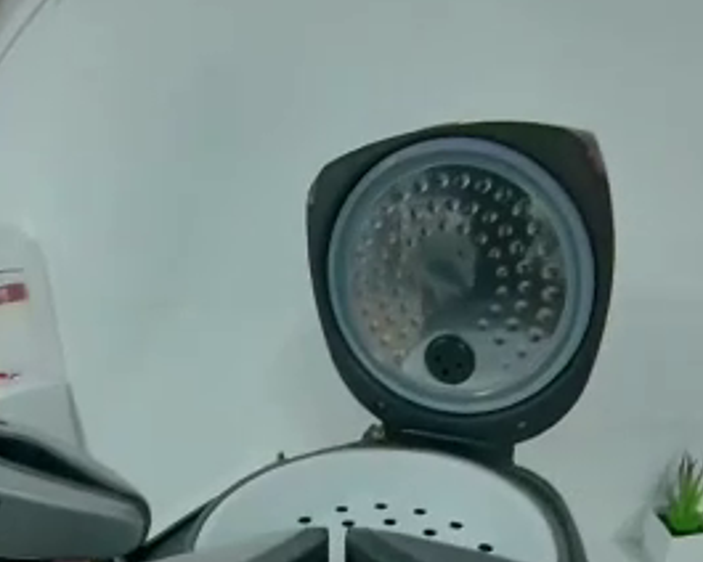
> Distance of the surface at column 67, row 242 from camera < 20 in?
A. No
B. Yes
A. No
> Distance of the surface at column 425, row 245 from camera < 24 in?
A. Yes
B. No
A. Yes
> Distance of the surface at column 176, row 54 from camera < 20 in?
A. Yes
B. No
B. No
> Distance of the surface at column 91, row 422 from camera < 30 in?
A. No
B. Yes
A. No
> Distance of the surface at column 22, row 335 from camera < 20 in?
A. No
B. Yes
A. No
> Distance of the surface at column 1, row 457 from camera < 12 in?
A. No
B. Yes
B. Yes
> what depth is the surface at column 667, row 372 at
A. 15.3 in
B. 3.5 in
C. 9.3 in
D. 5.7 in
A. 15.3 in
